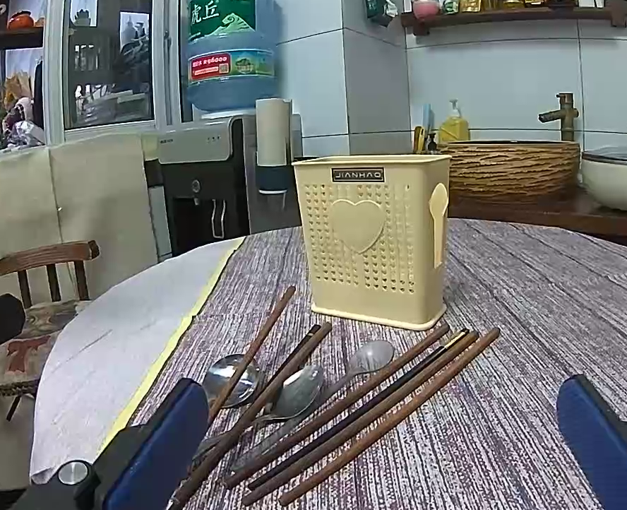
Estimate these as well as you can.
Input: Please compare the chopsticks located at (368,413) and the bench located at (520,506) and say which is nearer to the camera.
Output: The bench
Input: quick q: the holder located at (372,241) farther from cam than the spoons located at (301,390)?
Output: Yes
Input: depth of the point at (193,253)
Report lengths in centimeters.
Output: 71.5 cm
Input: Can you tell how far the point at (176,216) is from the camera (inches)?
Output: 47.7 in
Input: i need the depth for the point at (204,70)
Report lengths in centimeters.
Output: 105.2 cm
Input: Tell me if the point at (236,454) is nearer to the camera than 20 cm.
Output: No
